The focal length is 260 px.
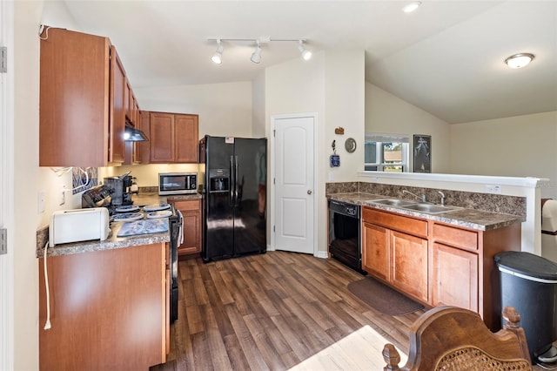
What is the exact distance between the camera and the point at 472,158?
5676mm

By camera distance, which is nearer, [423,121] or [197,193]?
[197,193]

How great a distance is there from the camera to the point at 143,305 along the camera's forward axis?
1.66 meters

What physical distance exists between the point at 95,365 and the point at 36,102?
1.55 metres

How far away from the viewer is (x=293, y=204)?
406 cm

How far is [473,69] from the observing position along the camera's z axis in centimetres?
387

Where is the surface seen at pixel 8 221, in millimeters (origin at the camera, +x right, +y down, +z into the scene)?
(-1212, 162, 1168)

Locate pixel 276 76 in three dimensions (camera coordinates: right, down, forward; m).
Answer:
(-0.03, -1.70, 4.06)

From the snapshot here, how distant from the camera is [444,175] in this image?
2836mm

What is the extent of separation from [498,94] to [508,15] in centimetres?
186

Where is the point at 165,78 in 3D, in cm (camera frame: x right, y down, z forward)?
(-172, -163, 398)

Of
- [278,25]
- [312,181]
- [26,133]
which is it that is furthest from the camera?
[312,181]

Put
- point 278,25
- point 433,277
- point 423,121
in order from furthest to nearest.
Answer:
point 423,121 > point 278,25 > point 433,277

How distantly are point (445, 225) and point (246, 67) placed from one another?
11.0 feet

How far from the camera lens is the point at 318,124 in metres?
3.85

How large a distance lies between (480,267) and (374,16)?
8.91ft

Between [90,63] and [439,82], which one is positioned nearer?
[90,63]

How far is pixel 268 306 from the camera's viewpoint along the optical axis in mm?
2520

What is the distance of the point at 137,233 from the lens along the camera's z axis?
67.8 inches

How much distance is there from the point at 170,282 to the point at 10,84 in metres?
1.55

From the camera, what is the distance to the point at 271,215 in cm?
416

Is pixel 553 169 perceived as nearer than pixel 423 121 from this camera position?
Yes

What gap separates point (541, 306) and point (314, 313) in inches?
64.2
